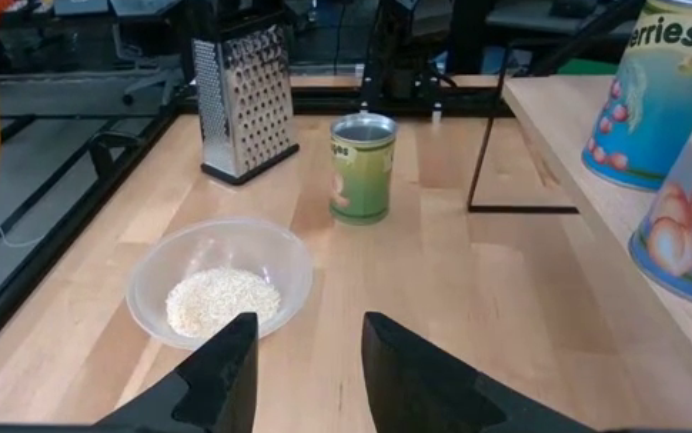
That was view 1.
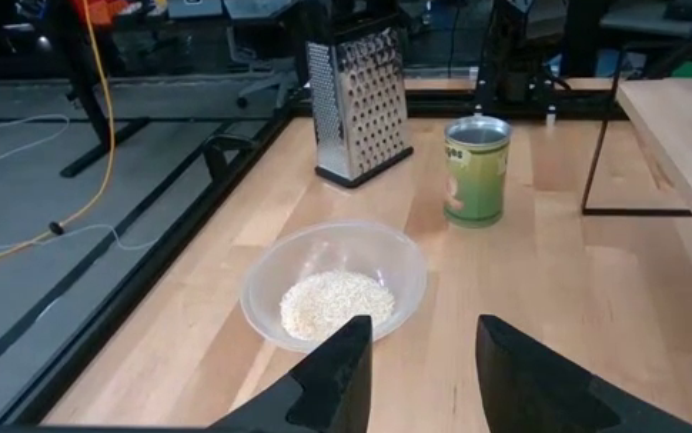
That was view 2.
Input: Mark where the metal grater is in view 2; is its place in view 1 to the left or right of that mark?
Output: left
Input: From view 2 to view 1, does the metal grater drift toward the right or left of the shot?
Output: left
